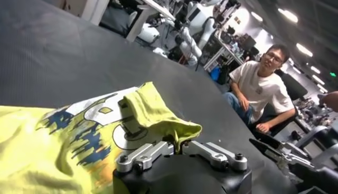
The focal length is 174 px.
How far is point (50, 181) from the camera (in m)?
0.168
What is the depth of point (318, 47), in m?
4.472
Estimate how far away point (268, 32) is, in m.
4.996
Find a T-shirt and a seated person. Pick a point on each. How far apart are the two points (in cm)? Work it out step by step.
T-shirt: at (58, 143), depth ≈ 20.3 cm
Seated person: at (259, 85), depth ≈ 154.5 cm
Difference across the image ≈ 95.1 cm
Depth difference = 154.5 - 20.3 = 134.2 cm
Straight-line distance = sqrt(difference across the image^2 + depth difference^2) = sqrt(95.1^2 + 134.2^2) = 164.5 cm
